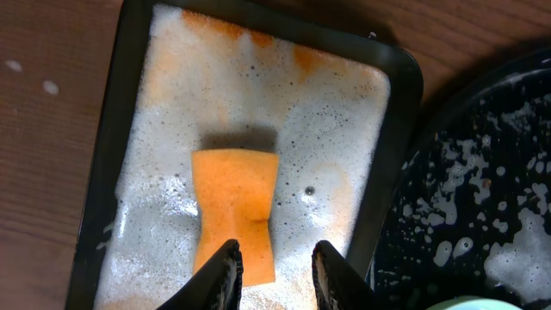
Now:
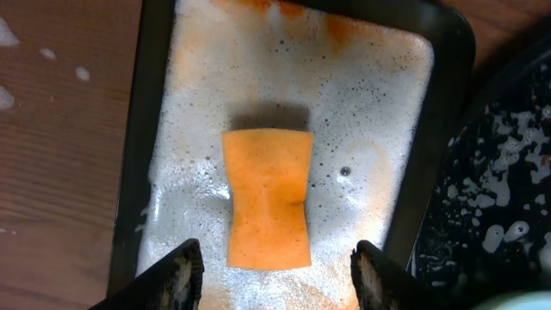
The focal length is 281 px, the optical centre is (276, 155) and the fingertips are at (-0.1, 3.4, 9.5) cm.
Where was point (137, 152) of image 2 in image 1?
[105, 168]
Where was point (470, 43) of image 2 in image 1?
[419, 79]
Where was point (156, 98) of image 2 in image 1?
[127, 115]
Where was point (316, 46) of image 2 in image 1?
[284, 72]
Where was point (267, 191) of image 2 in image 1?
[234, 209]
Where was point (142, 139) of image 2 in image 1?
[111, 156]
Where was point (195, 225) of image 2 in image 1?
[161, 241]
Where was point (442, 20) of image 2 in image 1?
[395, 58]
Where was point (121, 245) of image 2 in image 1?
[83, 263]
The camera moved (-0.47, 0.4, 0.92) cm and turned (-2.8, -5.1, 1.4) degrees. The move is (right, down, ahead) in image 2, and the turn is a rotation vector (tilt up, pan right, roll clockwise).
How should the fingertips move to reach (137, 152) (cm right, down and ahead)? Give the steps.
Match in image 1: (105, 168)
Lens distortion: small
Without the rotation = (105, 168) rotated by (2.8, 5.1, -1.4) degrees = (138, 158)
Parallax in y = 158 - 152 = 6 px, too small to triangulate
Depth ≈ 18.2 cm
Right of the camera = (x - centre x) × depth / focal length = (137 - 276) × 18.2 / 281 = -9.0 cm
Down from the camera = (y - centre y) × depth / focal length = (152 - 155) × 18.2 / 281 = -0.2 cm
Offset = (right, down, depth) - fingertips = (-9.0, -0.2, 18.2) - (-0.1, 3.4, 9.5) = (-8.9, -3.6, 8.7) cm
Between the fingers? no
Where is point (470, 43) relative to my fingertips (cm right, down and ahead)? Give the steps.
Match in image 1: (419, 79)
Lens distortion: small, but there's too little parallax to triangulate reliably
Depth ≈ 15.0 cm
Right of the camera ≈ 10.5 cm
Down from the camera ≈ -6.1 cm
Offset = (right, down, depth) - fingertips = (10.5, -6.1, 15.0) - (-0.1, 3.4, 9.5) = (10.6, -9.5, 5.5) cm
Between the fingers? no
